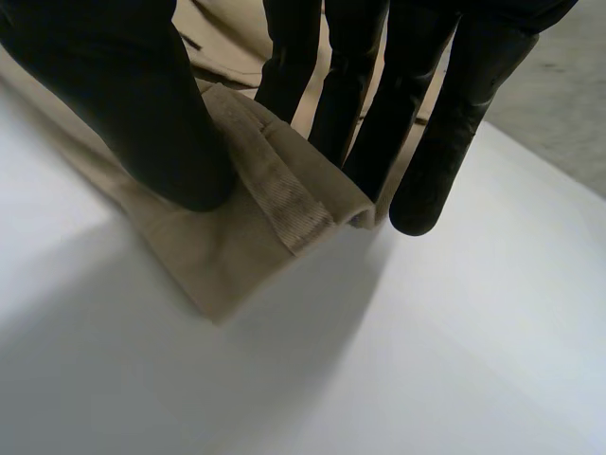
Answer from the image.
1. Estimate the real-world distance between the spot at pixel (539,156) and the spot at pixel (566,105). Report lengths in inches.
About 3.2 inches, straight-line.
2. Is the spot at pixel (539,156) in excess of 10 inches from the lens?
Yep
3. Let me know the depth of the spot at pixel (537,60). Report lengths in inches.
21.4 inches or so.
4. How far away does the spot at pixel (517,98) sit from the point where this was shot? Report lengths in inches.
It's about 22.6 inches away.
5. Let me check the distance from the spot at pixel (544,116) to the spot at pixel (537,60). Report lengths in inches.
Straight line: 3.3 inches.
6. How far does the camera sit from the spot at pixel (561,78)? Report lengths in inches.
Approximately 21.3 inches.
